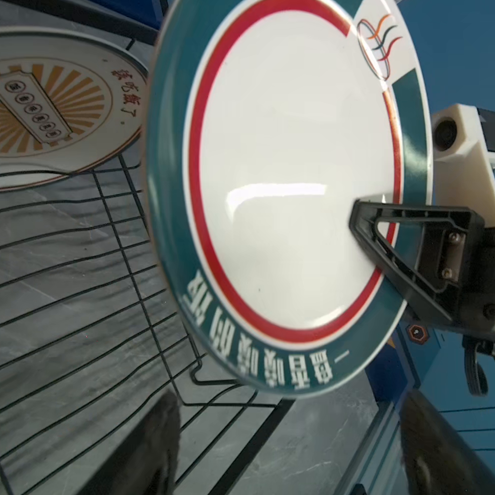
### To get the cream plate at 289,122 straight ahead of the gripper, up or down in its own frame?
up

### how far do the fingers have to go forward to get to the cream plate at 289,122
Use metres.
about 0.092 m

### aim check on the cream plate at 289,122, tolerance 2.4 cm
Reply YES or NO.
NO

